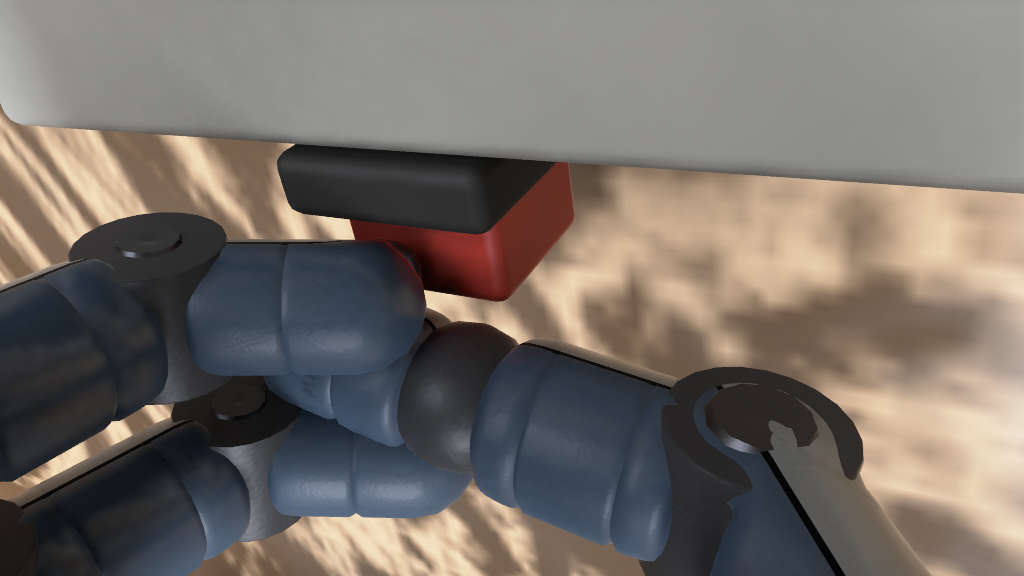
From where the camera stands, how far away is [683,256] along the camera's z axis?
0.142 m

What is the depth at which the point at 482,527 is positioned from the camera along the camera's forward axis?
21.7 centimetres

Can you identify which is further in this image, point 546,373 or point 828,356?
point 828,356

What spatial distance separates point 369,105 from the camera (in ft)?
0.273

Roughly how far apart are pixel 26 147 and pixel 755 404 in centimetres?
21.3

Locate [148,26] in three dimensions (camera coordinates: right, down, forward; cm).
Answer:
(-4.1, -3.0, 9.2)

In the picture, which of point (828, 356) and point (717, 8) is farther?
point (828, 356)

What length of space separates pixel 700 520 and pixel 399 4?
0.185 feet

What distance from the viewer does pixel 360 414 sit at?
3.78 inches

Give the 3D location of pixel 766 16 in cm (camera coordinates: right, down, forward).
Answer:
(1.9, -2.0, 6.1)

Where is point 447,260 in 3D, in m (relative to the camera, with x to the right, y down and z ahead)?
(-0.008, -0.003, 0.097)

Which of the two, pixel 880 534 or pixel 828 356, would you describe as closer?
pixel 880 534

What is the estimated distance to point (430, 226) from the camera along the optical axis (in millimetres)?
87

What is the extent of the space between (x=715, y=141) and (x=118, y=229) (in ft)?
0.215

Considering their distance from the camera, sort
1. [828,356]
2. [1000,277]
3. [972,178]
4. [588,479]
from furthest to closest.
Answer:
[828,356] > [1000,277] > [588,479] > [972,178]

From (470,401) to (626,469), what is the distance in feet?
0.063

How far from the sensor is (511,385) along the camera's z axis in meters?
0.088

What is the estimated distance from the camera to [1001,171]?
0.194ft

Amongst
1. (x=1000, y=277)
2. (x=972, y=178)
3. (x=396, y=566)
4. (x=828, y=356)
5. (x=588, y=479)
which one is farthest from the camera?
(x=396, y=566)

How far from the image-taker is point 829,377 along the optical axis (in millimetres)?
141

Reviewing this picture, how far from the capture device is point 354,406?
0.314ft

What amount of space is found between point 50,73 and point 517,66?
2.70 inches

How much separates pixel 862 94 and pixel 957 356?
0.277ft
